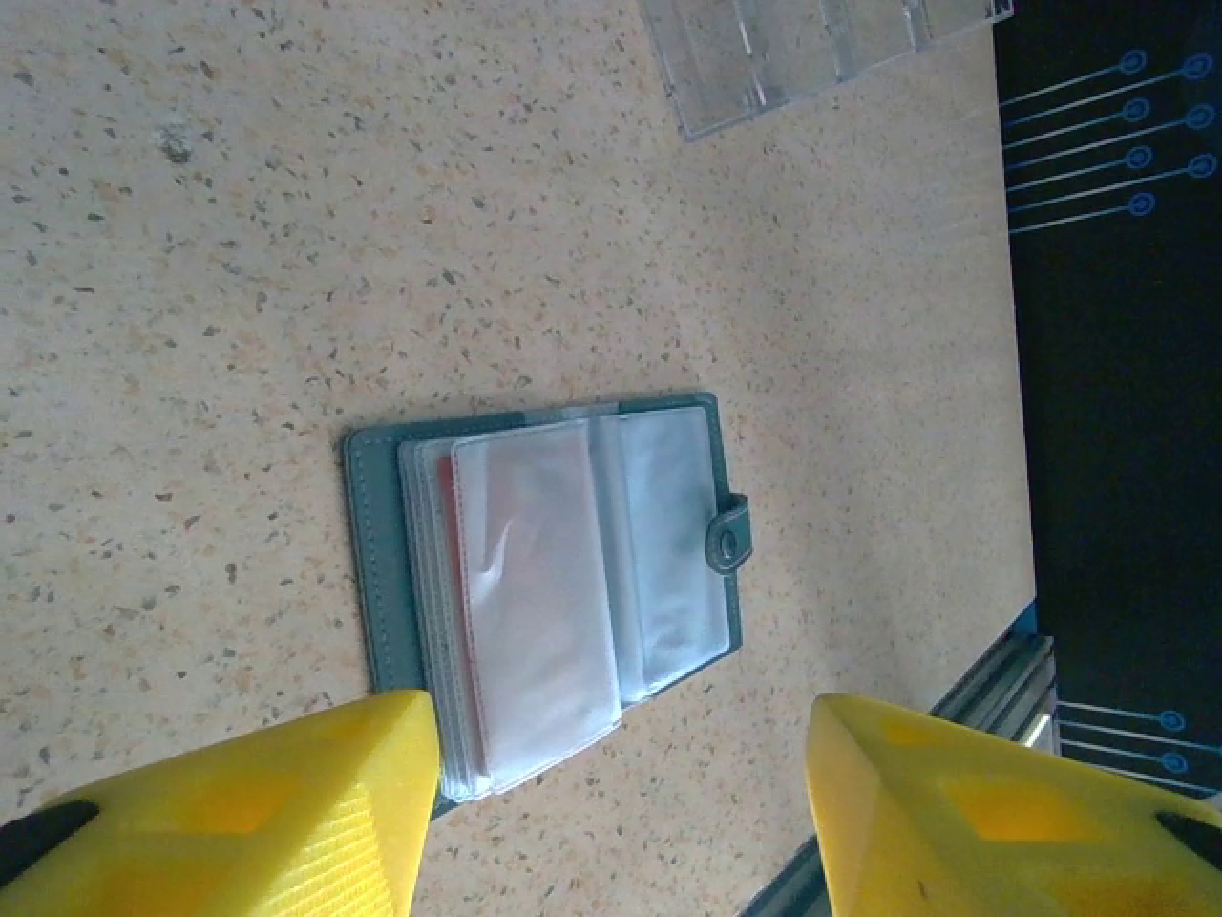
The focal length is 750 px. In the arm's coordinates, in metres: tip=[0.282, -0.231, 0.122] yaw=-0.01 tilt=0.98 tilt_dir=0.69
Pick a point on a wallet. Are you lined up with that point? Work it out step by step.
Wallet: at (548, 554)
Where the gripper would land if it went straight down: (252, 637)
Error right in the picture ≈ 0.074 m
Error up in the picture ≈ 0.017 m
Picture right, in the arm's axes = (cos(yaw), sin(yaw)) = (cos(-0.01), sin(-0.01)) = (1.000, -0.010)
Picture up, in the arm's axes = (-sin(yaw), cos(yaw)) = (0.010, 1.000)
Move = error right × picture right + error up × picture up = 0.074 × (1.000, -0.010) + 0.017 × (0.010, 1.000) = (0.074, 0.016) m
New position = tip + move = (0.282, -0.231) + (0.074, 0.016) = (0.356, -0.215) m
Distance to move = √(0.074² + 0.016²) = 0.076 m
Lined up (within 0.02 m)? 0.076 ≥ 0.02, so no
